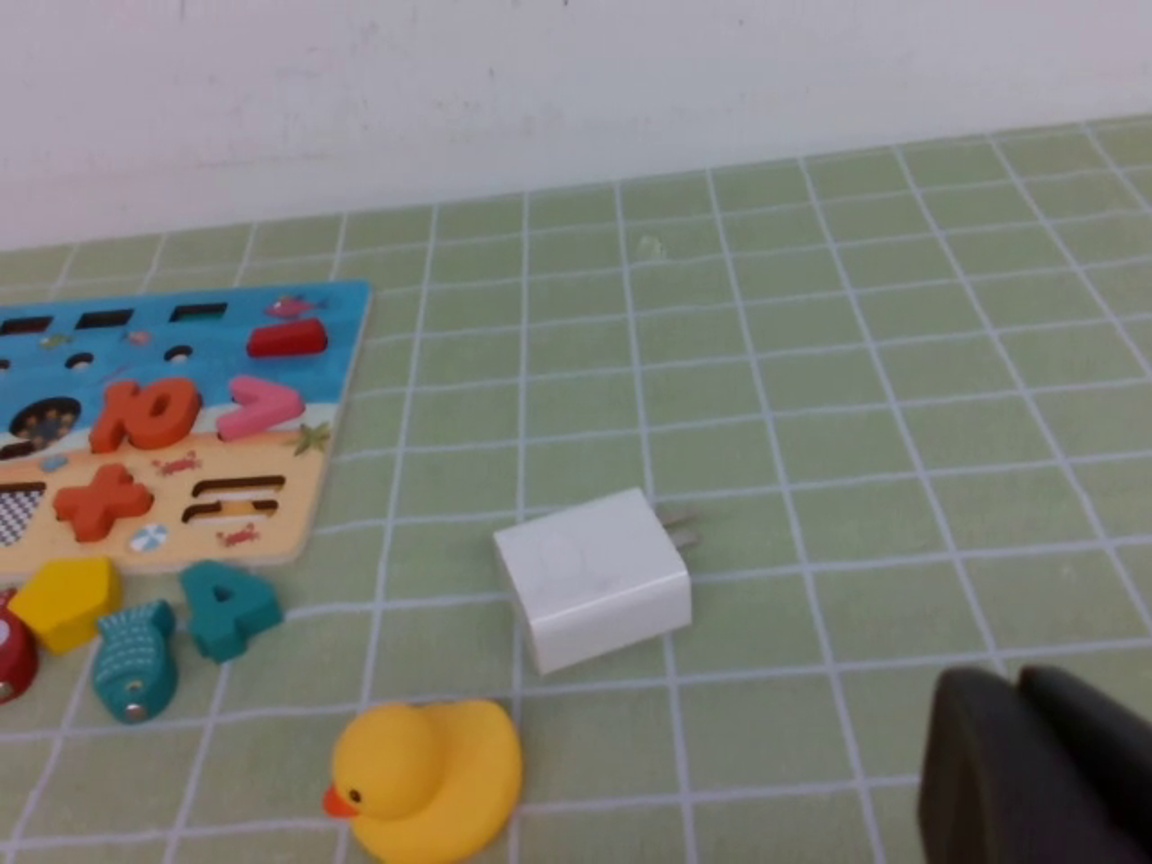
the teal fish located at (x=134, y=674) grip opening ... 2.4cm.
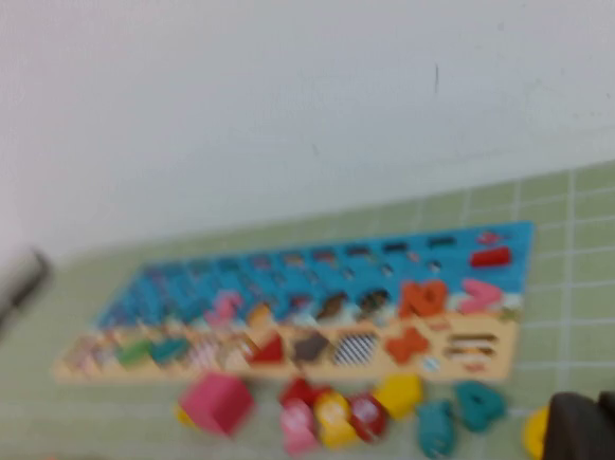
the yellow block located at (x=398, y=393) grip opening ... 3.0cm.
